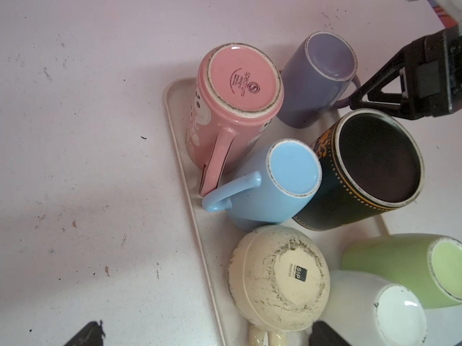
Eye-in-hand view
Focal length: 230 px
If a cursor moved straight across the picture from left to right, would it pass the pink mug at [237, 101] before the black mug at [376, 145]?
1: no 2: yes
2

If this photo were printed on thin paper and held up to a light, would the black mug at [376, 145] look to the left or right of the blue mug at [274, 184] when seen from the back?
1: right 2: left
2

